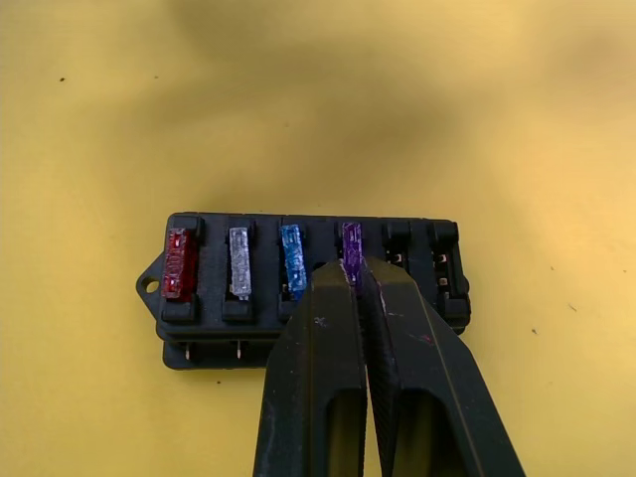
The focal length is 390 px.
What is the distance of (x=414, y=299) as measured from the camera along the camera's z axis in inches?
2.89

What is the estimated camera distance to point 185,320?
108mm

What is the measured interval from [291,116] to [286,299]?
84 mm

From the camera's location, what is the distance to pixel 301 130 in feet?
0.529

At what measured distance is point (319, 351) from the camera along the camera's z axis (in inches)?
2.47

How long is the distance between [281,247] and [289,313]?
20mm

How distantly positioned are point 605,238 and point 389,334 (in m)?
0.147

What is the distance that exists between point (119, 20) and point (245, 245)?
0.421ft

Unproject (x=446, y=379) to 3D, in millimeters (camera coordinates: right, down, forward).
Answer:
(20, 23, 61)

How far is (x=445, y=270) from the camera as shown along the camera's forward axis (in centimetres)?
12.6

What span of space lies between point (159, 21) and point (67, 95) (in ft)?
0.172

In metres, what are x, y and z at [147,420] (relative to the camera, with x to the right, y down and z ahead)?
(-0.051, 0.057, 0.118)

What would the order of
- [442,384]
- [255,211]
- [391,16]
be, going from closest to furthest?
1. [442,384]
2. [255,211]
3. [391,16]

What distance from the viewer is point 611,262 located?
6.28 inches

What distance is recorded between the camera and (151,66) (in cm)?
16.3

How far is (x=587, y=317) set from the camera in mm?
149

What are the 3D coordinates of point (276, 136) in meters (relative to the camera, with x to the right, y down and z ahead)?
(-0.016, -0.040, 0.159)

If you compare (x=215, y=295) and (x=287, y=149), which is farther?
(x=287, y=149)

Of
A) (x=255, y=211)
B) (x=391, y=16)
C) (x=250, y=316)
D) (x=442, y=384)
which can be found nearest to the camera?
(x=442, y=384)

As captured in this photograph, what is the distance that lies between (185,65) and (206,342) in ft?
0.385

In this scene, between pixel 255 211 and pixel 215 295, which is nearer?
pixel 215 295

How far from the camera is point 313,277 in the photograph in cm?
8.3

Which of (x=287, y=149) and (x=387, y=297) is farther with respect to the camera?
(x=287, y=149)
